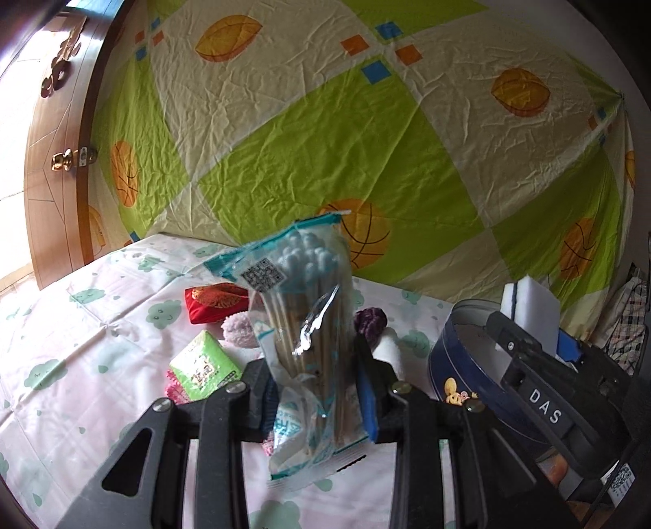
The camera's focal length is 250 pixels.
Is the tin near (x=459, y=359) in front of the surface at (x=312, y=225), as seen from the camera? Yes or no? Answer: No.
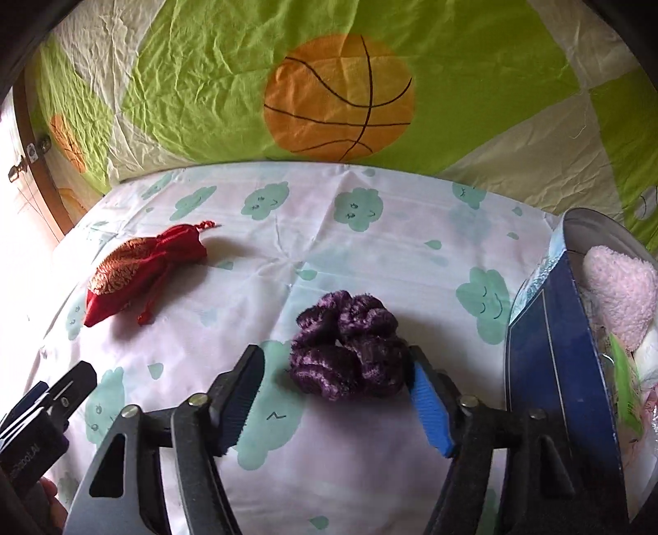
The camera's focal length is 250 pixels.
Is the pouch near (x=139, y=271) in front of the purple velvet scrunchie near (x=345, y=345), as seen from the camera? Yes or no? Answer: No.
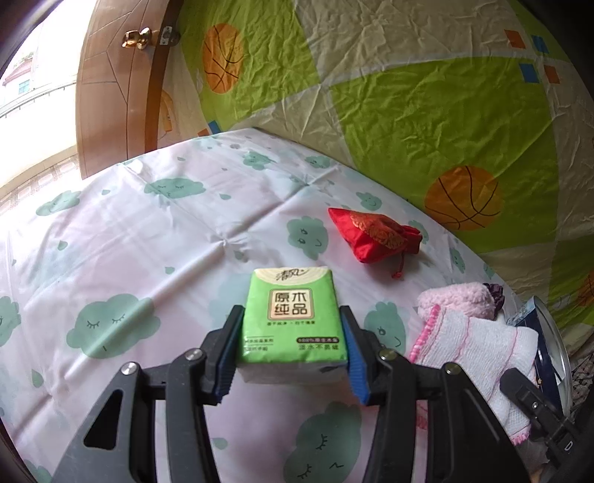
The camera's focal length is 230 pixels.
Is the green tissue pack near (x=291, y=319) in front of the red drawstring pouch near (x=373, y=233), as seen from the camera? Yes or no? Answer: Yes.
